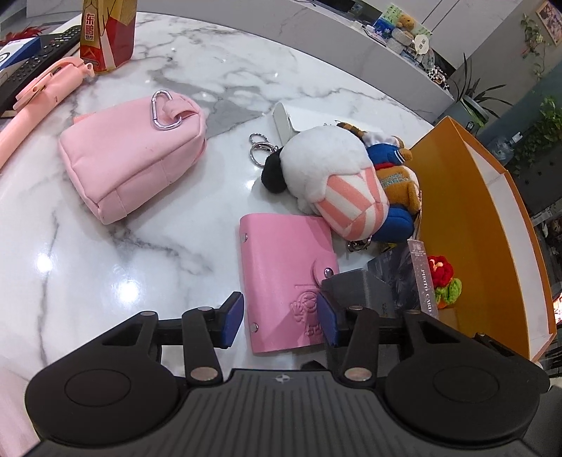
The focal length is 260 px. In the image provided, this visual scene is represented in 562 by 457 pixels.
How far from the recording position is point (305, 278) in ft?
0.572

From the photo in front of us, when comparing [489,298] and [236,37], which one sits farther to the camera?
[236,37]

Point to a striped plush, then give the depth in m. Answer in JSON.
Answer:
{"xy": [337, 179], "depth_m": 0.187}

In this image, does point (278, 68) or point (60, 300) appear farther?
point (278, 68)

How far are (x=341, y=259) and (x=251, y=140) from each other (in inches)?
5.33

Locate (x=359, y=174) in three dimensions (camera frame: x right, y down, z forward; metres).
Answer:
(0.058, -0.049, 0.185)

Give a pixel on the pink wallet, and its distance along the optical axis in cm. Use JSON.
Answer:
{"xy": [284, 277], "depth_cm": 16.8}

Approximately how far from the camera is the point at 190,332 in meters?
0.083

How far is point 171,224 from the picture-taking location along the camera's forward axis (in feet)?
0.563

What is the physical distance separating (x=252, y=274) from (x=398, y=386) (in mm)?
123

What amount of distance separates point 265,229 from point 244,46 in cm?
31.3

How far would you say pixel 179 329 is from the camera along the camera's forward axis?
89 mm

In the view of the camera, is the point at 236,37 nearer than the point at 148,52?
No

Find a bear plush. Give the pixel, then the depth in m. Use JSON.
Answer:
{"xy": [397, 183], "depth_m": 0.214}

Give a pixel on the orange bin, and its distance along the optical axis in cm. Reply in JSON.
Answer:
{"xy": [456, 196], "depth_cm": 22.4}

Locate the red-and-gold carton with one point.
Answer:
(106,33)

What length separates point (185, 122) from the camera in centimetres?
16.1

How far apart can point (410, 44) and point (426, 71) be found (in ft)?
0.615

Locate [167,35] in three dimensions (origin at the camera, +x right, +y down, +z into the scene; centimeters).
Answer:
(-15.6, -28.4, 25.9)

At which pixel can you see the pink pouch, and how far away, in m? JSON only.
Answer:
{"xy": [133, 154], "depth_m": 0.136}

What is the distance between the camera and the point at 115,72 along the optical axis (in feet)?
0.661

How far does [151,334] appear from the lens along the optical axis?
0.078 m

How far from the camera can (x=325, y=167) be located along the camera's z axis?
0.188 metres
